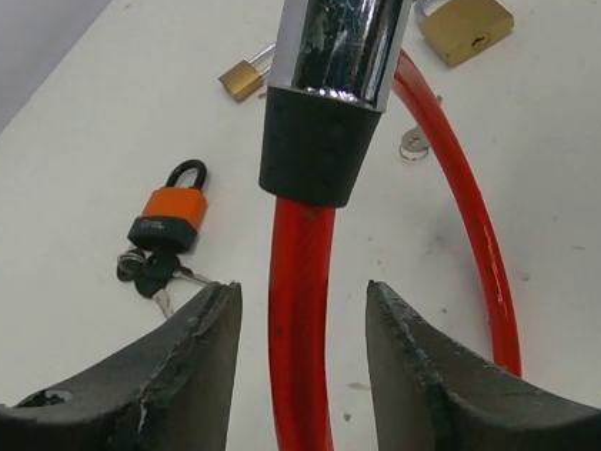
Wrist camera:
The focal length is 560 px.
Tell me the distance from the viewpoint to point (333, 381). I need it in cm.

29 cm

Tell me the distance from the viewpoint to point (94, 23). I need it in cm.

60 cm

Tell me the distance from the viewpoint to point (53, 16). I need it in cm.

59 cm

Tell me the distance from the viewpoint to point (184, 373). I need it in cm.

9 cm

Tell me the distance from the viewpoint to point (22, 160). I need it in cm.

52 cm

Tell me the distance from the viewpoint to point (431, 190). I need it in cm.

33 cm

